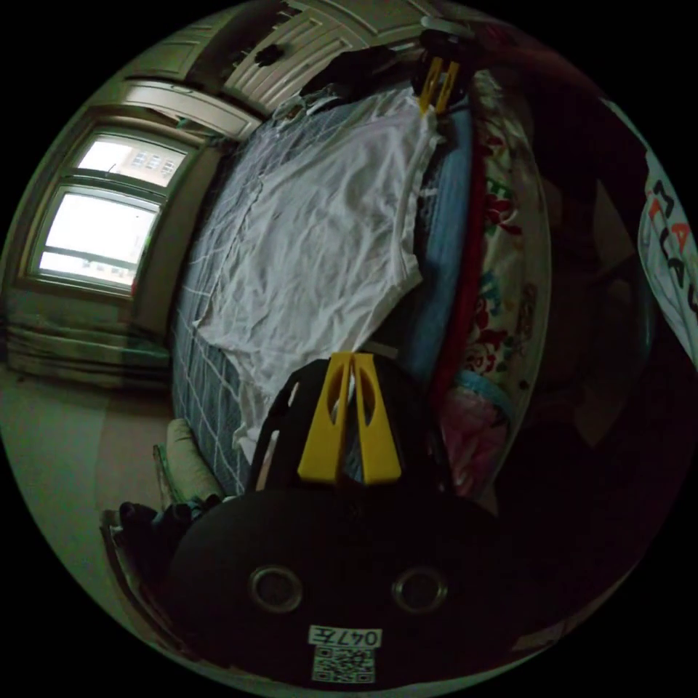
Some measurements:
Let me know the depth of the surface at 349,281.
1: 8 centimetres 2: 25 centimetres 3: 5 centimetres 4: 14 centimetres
2

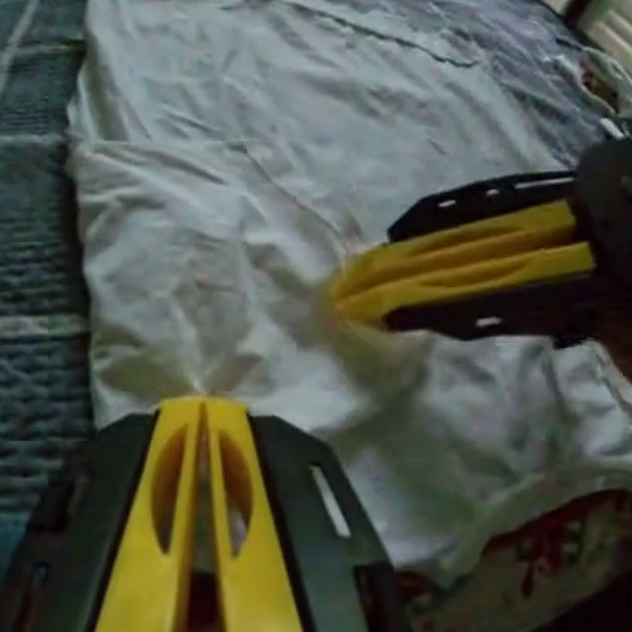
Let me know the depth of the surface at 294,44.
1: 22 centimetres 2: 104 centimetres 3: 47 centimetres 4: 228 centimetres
3

